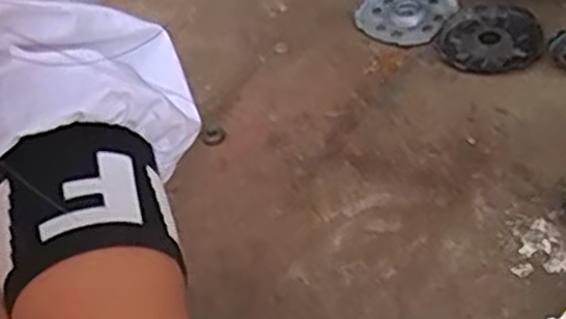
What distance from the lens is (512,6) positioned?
0.801 m

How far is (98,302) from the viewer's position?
24.2cm

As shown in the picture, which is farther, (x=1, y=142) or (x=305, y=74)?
(x=305, y=74)

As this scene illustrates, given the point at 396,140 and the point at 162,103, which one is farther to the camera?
the point at 396,140

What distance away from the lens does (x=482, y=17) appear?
2.675ft

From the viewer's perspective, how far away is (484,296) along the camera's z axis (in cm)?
56.4

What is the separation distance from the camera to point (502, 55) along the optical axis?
2.486 feet

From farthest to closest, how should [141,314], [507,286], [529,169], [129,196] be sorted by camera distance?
[529,169] → [507,286] → [129,196] → [141,314]

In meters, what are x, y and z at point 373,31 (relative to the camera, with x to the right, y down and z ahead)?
(0.098, -0.137, 0.837)

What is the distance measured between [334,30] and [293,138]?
17.5 cm

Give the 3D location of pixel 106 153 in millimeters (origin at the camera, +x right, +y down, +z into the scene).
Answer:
(-62, -2, 280)

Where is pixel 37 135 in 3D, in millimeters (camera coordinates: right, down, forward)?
(-85, -8, 279)

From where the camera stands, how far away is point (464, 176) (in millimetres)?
659

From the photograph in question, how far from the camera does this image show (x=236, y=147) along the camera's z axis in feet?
2.426

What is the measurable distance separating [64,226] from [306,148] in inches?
18.49

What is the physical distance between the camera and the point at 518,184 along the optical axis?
638 mm

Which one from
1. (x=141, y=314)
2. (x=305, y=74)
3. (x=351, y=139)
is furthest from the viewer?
(x=305, y=74)

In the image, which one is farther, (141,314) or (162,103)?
(162,103)

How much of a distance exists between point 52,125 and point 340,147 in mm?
453

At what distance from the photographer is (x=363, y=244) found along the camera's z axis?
622mm

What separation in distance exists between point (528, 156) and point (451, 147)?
67 millimetres

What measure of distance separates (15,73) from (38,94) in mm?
12

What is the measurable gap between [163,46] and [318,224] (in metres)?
0.350
